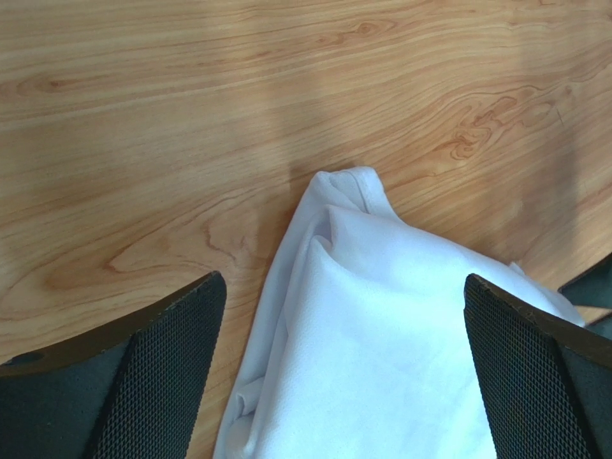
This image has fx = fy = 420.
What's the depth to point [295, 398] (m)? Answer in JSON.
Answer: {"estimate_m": 0.197}
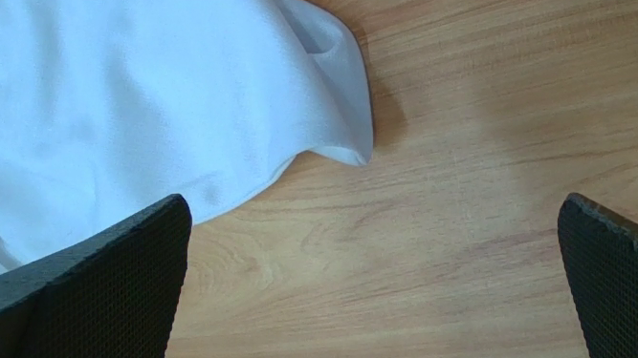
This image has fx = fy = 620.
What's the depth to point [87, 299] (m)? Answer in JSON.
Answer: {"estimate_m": 0.102}
